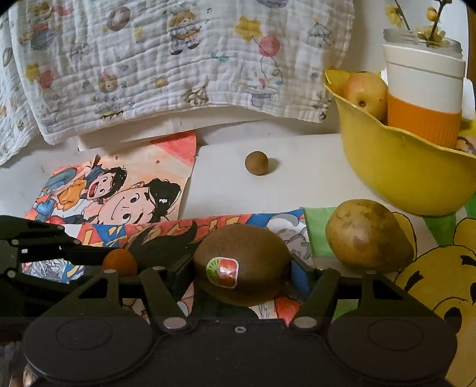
Say which is more distant from the camera: the apple at (366, 95) or the small nut at (256, 162).
small nut
I'm trying to figure out if the bowl at (410, 179) or the quilt at (167, 59) is closer to the camera. Which?
bowl
What width must the gripper clear to close on the small nut at (256, 162)? (Unit: mm) Digits only.
28
gripper aperture needed for the kiwi at (242, 265)? (Unit: mm) Digits only.
58
